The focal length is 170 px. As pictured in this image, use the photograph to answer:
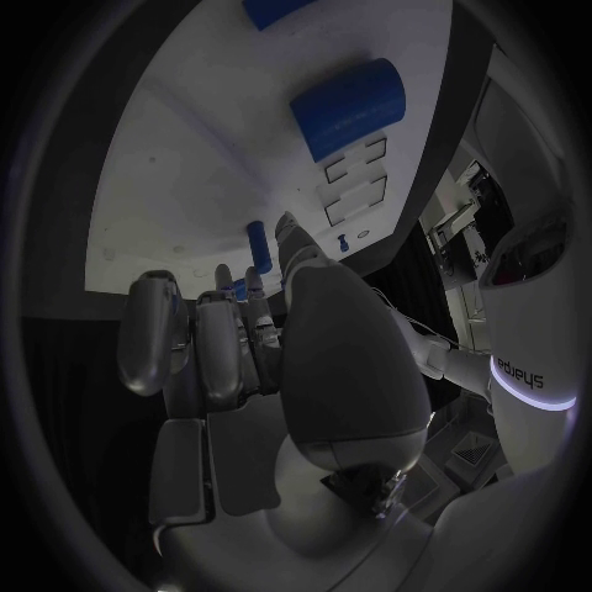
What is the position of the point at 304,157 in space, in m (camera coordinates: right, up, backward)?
(0.010, 0.087, -0.113)

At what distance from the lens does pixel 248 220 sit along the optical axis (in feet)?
0.455

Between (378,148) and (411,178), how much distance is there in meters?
0.115

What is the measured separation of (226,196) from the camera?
4.19 inches

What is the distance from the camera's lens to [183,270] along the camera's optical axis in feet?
0.592

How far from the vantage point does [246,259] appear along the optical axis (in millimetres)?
207

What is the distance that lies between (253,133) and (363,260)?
0.433 meters

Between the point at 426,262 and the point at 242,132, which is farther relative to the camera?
the point at 426,262

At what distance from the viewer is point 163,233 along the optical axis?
105mm

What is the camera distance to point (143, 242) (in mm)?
99

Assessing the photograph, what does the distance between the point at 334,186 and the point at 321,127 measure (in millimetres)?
72

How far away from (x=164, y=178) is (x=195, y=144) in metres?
0.025

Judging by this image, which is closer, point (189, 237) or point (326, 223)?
point (189, 237)

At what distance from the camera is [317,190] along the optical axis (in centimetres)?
14.9

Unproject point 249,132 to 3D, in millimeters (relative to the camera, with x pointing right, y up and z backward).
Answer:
(-26, 80, -82)

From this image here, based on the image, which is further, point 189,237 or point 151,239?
point 189,237

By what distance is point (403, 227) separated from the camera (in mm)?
326

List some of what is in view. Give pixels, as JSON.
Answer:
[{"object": "cylinder", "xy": [349, 107]}]
